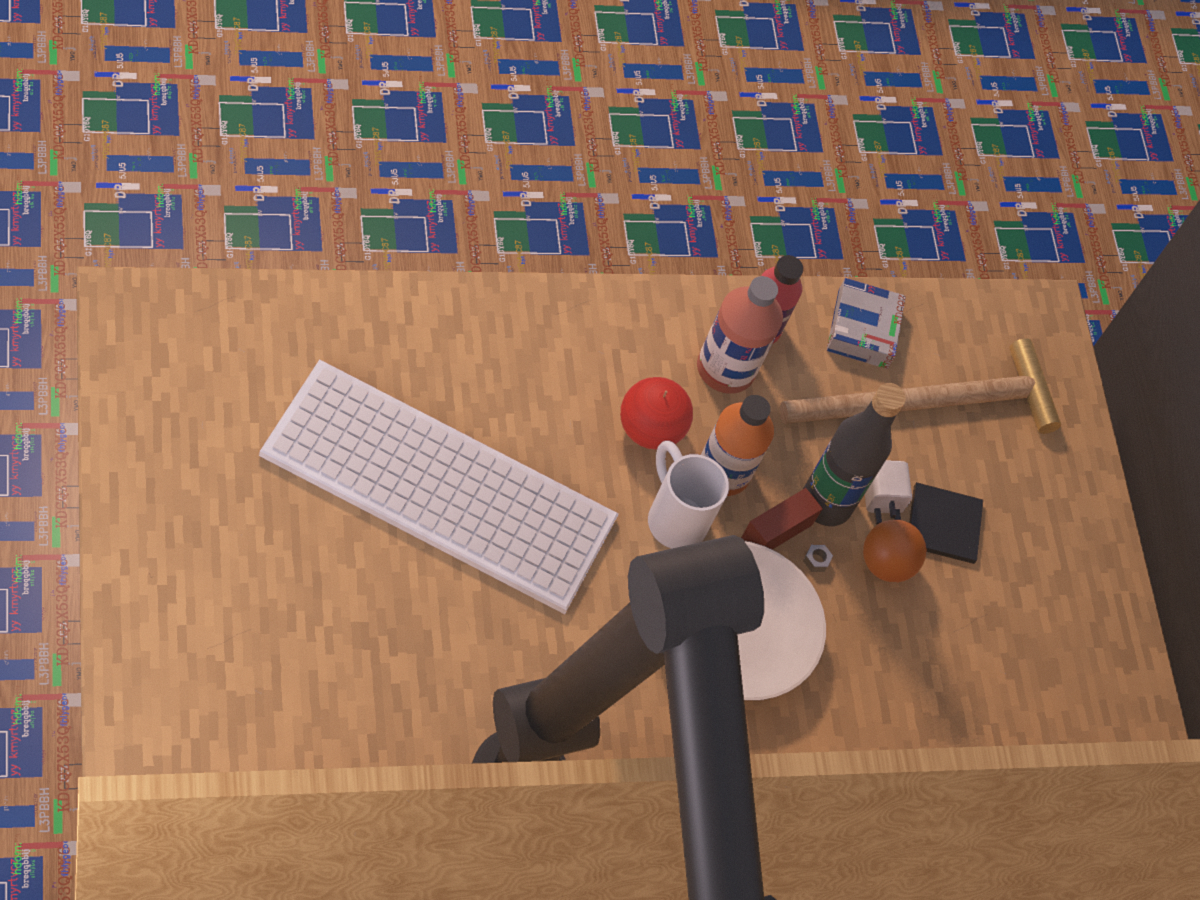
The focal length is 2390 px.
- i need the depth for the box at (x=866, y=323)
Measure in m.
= 2.69
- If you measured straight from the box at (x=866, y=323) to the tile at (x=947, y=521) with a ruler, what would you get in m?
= 0.25
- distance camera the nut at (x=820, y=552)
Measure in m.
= 2.56
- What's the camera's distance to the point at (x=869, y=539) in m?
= 2.53
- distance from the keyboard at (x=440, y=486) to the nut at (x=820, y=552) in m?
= 0.41
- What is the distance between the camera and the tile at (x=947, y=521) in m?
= 2.61
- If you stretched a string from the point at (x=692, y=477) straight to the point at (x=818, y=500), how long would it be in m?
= 0.14
